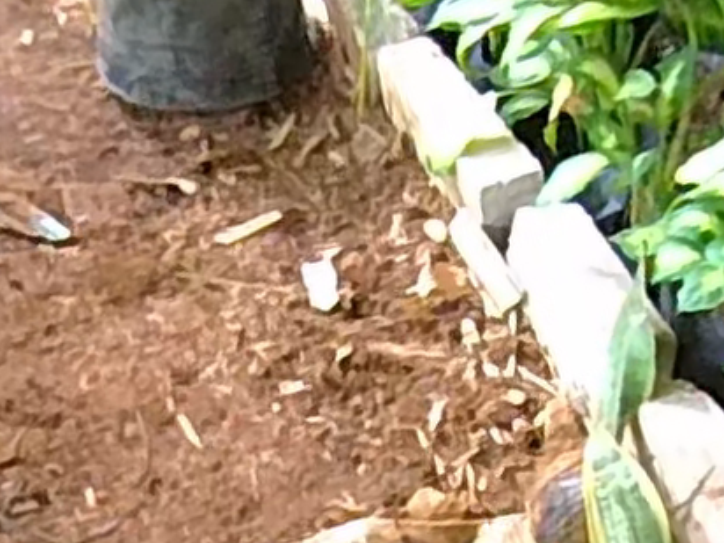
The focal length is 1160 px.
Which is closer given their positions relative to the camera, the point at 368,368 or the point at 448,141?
the point at 368,368

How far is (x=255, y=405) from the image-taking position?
1240mm

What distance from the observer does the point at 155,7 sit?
5.257ft

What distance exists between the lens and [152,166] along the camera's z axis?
1.606 metres

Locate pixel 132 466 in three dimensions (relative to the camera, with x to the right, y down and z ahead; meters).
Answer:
(-0.229, 0.195, 1.163)

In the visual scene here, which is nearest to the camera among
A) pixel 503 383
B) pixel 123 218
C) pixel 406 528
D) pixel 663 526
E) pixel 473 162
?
pixel 663 526

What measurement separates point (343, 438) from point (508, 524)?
0.668 ft

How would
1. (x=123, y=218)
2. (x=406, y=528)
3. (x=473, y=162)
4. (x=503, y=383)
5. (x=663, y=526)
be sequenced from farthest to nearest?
(x=123, y=218), (x=473, y=162), (x=503, y=383), (x=406, y=528), (x=663, y=526)

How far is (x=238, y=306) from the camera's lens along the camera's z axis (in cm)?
136.3

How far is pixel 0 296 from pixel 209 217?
0.292 m

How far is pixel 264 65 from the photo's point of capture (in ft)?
5.474

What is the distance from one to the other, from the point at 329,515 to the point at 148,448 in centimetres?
20.7

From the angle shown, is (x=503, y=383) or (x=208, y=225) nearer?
(x=503, y=383)

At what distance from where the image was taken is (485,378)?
4.023 feet

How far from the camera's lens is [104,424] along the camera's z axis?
47.47 inches

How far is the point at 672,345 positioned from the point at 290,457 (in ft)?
1.299

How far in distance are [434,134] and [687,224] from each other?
46.5 centimetres

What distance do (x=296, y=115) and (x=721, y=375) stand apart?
0.798 meters

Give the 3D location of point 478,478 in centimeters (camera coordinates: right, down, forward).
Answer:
(11.4, 20.3, 112.6)

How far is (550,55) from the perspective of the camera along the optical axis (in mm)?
1410

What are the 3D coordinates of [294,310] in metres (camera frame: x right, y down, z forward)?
(-0.077, 0.045, 1.346)

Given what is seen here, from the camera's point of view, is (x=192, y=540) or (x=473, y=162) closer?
(x=192, y=540)

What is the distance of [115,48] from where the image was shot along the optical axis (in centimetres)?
169.5
